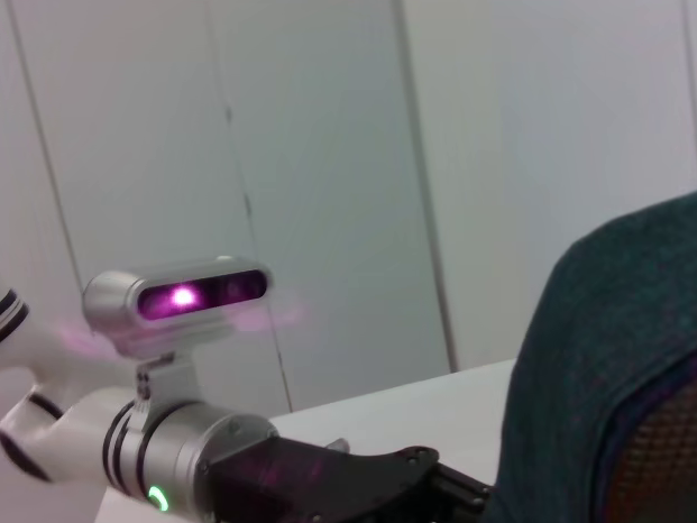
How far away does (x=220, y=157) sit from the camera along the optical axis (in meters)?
1.304

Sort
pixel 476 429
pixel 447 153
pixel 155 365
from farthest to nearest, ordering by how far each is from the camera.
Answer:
pixel 447 153
pixel 476 429
pixel 155 365

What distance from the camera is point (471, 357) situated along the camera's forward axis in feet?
4.329

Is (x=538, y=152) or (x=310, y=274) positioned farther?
(x=310, y=274)

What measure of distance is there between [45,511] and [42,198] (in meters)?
0.627

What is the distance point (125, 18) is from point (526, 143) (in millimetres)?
795

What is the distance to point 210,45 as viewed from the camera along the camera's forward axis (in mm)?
1267

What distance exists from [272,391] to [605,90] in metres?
0.933

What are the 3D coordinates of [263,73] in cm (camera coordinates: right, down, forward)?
(-16.0, -35.3, 128.1)

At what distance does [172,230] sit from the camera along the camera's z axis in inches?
52.15

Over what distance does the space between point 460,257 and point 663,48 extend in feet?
2.205

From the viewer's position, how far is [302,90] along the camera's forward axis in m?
1.289

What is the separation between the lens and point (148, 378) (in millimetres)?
369

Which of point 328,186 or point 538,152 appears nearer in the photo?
point 538,152

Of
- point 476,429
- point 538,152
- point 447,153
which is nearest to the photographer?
point 476,429

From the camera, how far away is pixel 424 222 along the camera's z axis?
1344mm

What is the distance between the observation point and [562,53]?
741 millimetres

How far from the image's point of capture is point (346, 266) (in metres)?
1.355

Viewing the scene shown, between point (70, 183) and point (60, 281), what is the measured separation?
0.623 feet

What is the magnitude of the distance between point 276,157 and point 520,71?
58.4 cm

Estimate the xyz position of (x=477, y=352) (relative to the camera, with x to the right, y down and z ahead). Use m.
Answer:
(0.244, 0.173, 1.280)

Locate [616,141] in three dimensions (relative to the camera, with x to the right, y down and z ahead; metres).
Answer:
(0.269, -0.120, 0.684)

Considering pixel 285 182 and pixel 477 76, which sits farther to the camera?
pixel 285 182
